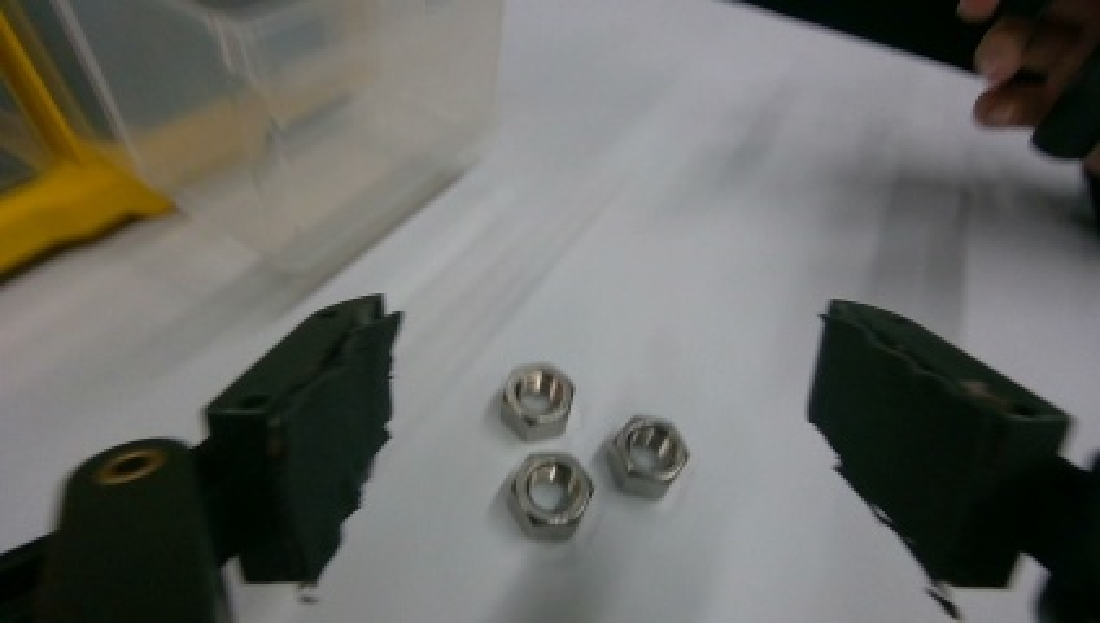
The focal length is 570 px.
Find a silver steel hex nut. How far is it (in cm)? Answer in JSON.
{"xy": [535, 401], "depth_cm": 18.2}
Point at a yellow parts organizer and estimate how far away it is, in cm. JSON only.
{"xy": [71, 195], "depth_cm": 19.1}
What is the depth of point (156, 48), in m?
0.136
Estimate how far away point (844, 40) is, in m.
0.431
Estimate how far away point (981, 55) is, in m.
0.249
